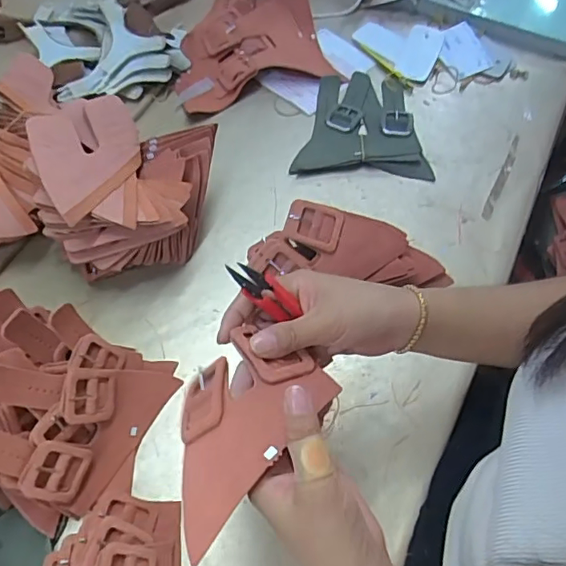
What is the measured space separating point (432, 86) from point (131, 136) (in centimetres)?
42.8

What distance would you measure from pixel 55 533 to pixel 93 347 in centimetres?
16.7

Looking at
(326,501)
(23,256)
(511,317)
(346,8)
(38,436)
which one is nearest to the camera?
(326,501)

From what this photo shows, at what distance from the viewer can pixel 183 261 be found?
627 mm

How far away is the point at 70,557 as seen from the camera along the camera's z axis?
17.82 inches

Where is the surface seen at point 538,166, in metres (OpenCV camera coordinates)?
(0.327, -0.149, 0.680)

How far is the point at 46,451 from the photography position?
1.511 feet

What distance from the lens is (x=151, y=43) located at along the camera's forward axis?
726 millimetres

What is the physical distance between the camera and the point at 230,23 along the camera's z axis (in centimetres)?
76.9

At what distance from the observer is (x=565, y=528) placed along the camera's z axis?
0.853 ft

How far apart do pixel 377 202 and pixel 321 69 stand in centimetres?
23.3

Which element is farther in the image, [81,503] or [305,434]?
[81,503]

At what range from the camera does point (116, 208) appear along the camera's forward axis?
523 mm

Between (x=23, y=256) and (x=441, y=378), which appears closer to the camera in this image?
(x=441, y=378)

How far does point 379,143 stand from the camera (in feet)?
2.273

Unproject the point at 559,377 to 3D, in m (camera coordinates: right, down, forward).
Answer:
(0.153, 0.052, 0.298)

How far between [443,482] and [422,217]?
308 mm

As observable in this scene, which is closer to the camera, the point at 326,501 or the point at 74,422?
the point at 326,501

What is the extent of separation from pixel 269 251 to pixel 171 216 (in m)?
0.106

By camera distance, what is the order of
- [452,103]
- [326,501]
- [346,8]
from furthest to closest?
[346,8]
[452,103]
[326,501]

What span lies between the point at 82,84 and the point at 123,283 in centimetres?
29.9

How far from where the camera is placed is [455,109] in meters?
0.729

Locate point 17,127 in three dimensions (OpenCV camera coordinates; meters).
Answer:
(-0.297, -0.175, 0.603)
